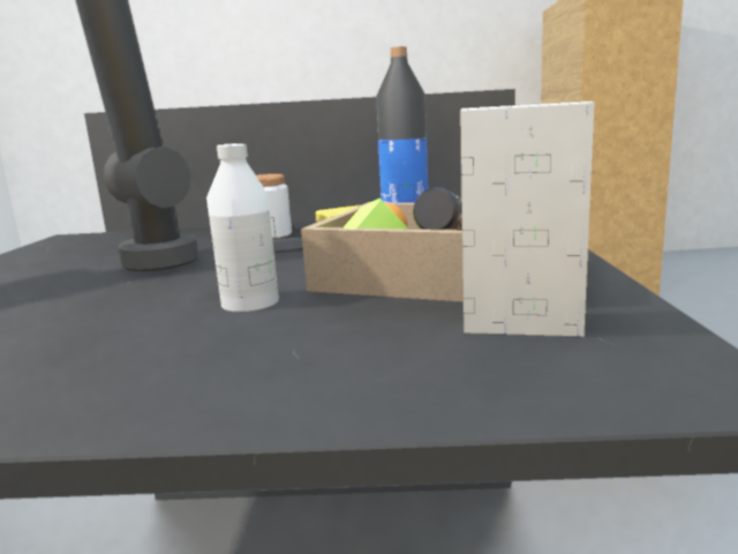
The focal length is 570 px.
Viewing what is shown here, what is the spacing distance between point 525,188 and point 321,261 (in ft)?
0.894

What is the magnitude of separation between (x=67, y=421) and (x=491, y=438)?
11.56 inches

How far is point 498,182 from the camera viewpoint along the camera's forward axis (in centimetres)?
47.9

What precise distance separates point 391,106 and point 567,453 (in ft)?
2.503

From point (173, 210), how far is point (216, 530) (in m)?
0.976

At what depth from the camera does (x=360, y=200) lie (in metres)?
1.362

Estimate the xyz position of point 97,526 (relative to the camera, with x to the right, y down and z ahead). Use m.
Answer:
(-0.713, 0.656, 1.519)

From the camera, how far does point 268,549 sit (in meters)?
1.394

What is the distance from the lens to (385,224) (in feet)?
2.191

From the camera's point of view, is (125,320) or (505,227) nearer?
(505,227)

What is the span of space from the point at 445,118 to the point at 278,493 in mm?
1090

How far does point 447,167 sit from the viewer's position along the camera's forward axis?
1334 millimetres

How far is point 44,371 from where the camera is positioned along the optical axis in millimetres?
498

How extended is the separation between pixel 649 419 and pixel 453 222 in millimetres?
324

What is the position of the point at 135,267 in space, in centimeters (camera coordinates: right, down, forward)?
(-33.4, -1.4, 82.7)

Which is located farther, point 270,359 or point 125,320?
point 125,320

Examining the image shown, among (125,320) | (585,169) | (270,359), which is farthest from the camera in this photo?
(125,320)

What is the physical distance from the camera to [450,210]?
633 mm

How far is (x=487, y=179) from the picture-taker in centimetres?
48.0

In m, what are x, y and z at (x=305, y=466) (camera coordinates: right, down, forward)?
(-0.040, 0.118, 0.358)

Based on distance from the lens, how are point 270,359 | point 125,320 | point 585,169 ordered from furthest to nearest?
1. point 125,320
2. point 270,359
3. point 585,169

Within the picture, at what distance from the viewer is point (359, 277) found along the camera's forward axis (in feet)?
2.140
